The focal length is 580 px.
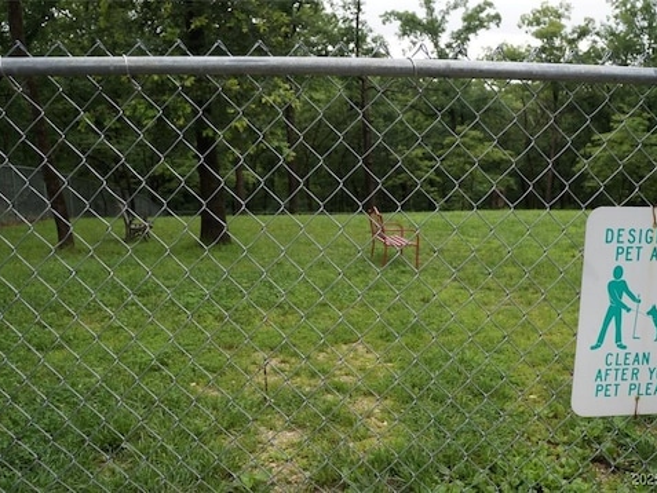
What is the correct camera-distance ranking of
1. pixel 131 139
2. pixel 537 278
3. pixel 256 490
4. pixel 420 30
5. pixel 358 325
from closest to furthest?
pixel 256 490
pixel 358 325
pixel 537 278
pixel 131 139
pixel 420 30

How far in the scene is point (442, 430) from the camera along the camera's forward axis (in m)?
2.78

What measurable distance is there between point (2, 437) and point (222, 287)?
3694mm

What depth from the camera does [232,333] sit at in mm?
4953

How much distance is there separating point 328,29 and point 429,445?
62.9 ft

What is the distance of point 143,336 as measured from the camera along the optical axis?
4.82 metres

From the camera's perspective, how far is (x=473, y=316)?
540 cm

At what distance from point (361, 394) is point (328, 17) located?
62.5 feet

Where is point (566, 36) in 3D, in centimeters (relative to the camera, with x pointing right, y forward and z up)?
(1111, 2659, 978)

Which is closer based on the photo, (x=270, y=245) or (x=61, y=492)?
(x=61, y=492)

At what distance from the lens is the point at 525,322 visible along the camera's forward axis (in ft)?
16.9

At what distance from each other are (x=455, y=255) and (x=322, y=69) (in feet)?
23.3

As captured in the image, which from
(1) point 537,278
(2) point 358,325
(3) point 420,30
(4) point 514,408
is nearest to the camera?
(4) point 514,408

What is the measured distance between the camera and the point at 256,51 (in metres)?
8.50

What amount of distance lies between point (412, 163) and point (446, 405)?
828 inches

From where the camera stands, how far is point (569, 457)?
2.56 m

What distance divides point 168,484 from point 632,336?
5.93 feet

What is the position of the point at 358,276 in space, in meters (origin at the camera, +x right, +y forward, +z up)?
(0.38, 7.13, -0.37)

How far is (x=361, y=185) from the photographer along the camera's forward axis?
2827cm

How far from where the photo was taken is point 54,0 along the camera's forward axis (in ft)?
54.8

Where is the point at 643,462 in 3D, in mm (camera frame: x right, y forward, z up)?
(1336, 2403, -913)

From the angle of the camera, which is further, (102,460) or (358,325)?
(358,325)

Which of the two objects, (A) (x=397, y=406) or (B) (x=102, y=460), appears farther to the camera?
(A) (x=397, y=406)
